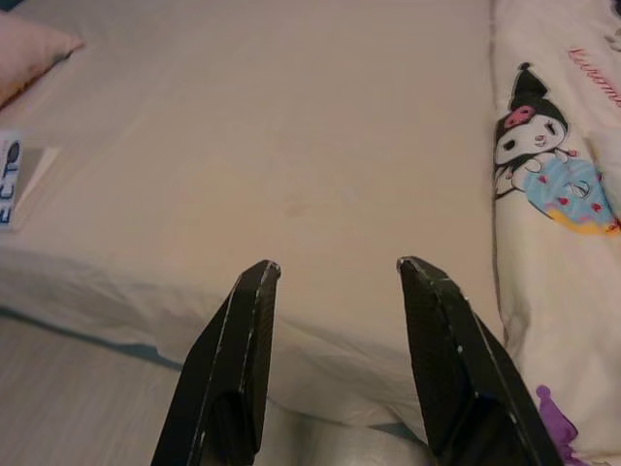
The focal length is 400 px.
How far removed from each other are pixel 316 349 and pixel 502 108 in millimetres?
449

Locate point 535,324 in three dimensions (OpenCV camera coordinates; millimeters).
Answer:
(212, 88, 385)

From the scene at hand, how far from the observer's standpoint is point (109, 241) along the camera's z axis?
500mm

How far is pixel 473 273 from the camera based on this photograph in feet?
1.49

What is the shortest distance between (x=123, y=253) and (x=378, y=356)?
0.33m

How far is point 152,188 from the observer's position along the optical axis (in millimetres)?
541

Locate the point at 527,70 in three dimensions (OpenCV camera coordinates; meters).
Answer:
(0.319, -0.245, 0.597)

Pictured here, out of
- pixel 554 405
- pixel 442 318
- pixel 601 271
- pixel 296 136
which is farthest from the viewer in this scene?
pixel 296 136

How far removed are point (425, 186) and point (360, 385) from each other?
26.4 centimetres

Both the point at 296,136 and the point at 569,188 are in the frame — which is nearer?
the point at 569,188

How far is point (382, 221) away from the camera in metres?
0.50

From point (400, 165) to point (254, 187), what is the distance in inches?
7.91

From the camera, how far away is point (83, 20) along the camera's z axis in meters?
0.86

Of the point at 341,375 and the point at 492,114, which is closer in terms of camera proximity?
the point at 341,375

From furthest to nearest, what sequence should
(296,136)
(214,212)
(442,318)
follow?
(296,136)
(214,212)
(442,318)

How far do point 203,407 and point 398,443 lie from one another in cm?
83.3

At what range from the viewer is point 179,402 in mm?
66

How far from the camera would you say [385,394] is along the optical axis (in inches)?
18.78

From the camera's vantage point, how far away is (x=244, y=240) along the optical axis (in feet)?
1.60

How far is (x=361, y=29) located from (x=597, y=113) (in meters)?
0.44

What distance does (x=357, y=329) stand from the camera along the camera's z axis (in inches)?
16.87

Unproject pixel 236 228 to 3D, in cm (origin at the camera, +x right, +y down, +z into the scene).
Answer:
(-9.8, -0.6, 49.9)

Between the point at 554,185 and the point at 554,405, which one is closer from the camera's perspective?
the point at 554,405
